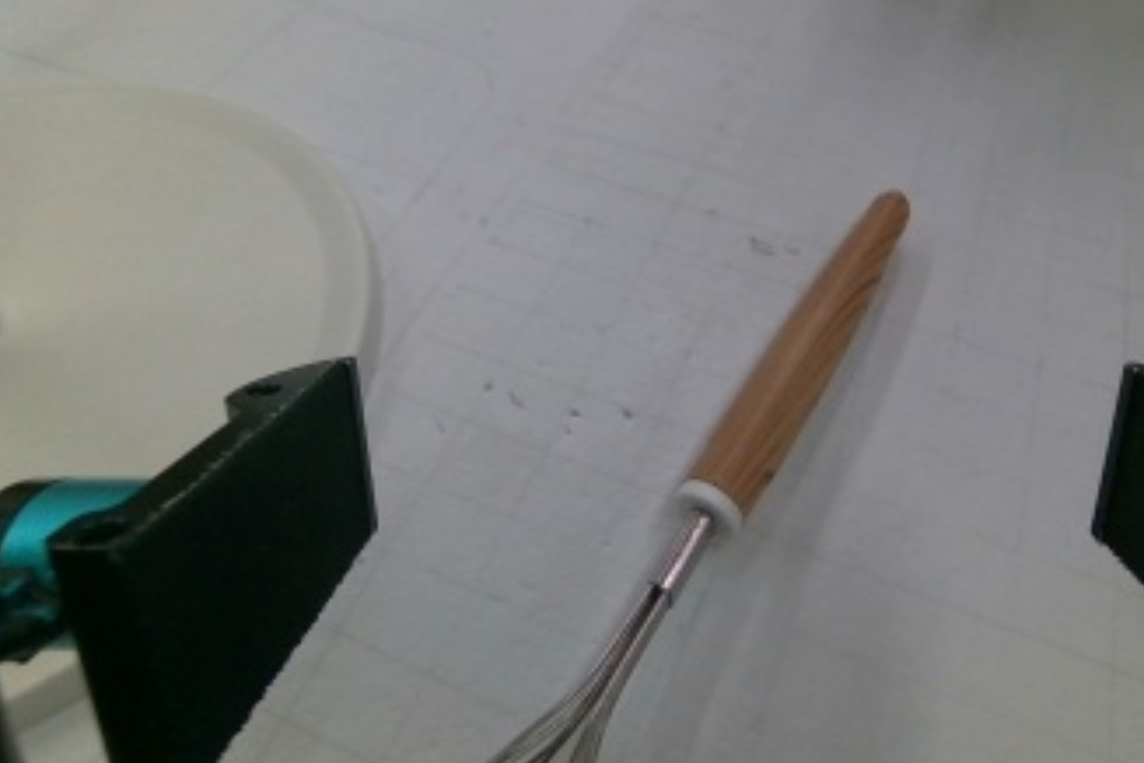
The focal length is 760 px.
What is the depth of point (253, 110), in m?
0.27
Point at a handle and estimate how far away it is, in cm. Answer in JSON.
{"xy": [743, 456], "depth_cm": 17.5}
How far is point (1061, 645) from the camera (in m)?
0.17
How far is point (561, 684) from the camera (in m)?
0.17
